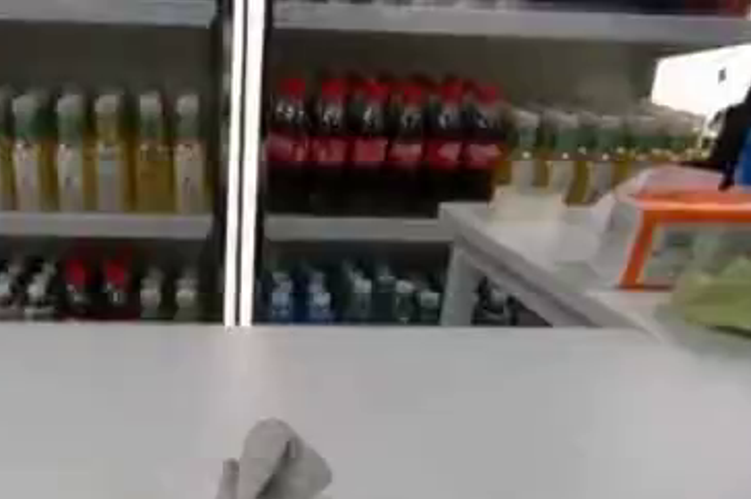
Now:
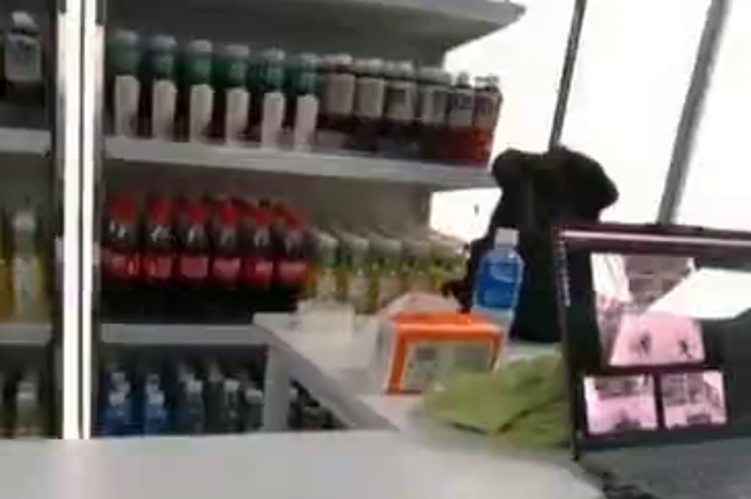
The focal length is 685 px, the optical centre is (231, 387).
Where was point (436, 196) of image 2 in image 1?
[662, 63]
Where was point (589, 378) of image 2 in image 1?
out of view
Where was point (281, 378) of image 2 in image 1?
[467, 277]
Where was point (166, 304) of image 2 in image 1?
[336, 194]
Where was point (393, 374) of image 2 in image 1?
[630, 265]
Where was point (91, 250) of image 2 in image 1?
[257, 134]
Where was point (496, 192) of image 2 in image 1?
out of view
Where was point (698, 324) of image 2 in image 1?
out of view
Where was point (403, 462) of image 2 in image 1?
[658, 369]
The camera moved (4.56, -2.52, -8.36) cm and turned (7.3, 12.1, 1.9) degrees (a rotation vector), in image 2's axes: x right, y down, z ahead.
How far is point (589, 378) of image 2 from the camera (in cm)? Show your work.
Same point in image 1: out of view, so can't triangulate
Depth by eye ≈ 68.7 cm
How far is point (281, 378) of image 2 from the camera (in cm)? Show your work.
Same point in image 1: (467, 277)
Lens distortion: small
Without the rotation = (467, 277) rotated by (-7.3, -12.1, -1.9) degrees = (310, 364)
Disparity in x = 310 - 281 = 29 px
Pixels from centre = 310 - 231 = 79 px
Depth = (focal length · move right - pixels from centre · move ahead) / disparity = (685 · 4.56 - 79 · (-8.36)) / 29 = (3123.6 - (-660.44)) / 29 = 3784.04 / 29 = 130.5 cm
